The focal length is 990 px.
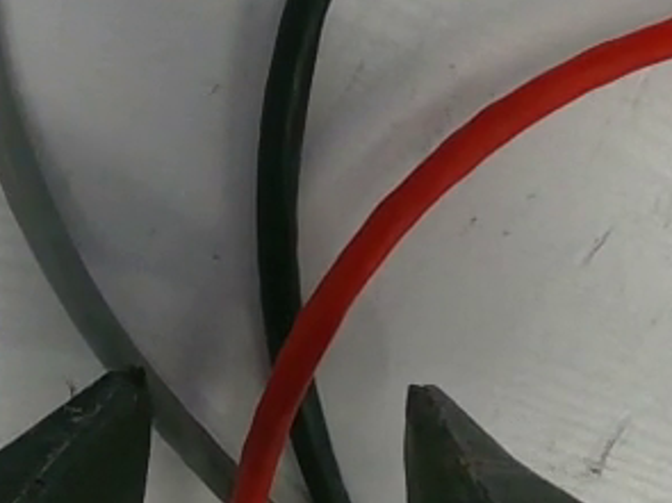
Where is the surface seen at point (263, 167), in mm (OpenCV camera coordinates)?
(-11, -13, 148)

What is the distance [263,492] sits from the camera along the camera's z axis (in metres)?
0.159

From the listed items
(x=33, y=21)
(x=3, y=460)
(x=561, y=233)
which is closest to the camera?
(x=3, y=460)

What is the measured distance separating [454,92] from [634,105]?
30mm

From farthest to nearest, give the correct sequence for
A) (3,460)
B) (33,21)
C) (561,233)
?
1. (561,233)
2. (33,21)
3. (3,460)

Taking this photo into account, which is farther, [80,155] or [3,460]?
[80,155]

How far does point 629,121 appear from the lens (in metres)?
0.160

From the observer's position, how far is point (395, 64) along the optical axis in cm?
14.9

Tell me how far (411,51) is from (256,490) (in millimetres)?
73

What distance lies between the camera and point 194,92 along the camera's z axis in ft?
0.477

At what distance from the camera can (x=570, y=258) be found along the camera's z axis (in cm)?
16.7

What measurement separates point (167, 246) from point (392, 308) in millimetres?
39

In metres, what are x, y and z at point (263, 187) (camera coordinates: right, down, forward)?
(-0.011, -0.010, 0.149)

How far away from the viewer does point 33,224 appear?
0.147 meters

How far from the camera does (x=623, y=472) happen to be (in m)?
0.185

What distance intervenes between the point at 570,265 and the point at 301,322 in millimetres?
48

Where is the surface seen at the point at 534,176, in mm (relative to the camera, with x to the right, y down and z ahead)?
(32, -12, 160)

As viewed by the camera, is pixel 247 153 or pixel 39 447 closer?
pixel 39 447

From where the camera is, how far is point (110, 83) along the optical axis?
14.2cm

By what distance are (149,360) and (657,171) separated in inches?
3.49

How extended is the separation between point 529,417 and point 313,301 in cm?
5.0

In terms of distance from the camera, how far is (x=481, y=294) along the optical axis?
166mm
